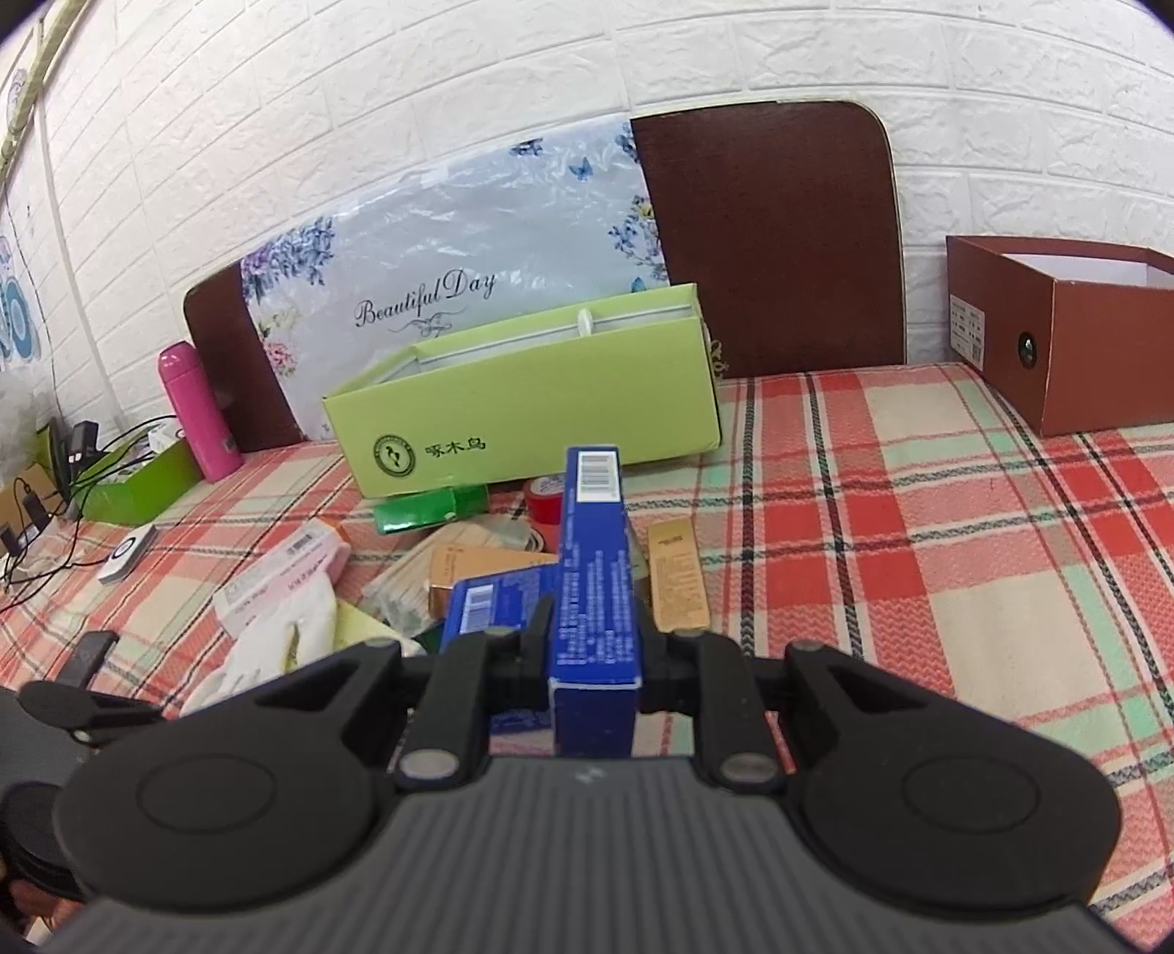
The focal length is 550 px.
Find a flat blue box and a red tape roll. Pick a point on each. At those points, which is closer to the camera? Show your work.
Flat blue box: at (593, 558), depth ≈ 12.7 cm
Red tape roll: at (547, 498), depth ≈ 35.1 cm
Depths: 12.7 < 35.1
Answer: flat blue box
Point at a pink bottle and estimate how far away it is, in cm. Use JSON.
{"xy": [193, 411], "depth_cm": 58.8}
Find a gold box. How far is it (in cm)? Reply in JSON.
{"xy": [679, 564], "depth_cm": 25.2}
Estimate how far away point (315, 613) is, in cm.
27.1
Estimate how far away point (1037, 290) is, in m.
0.246
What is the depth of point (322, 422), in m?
0.625
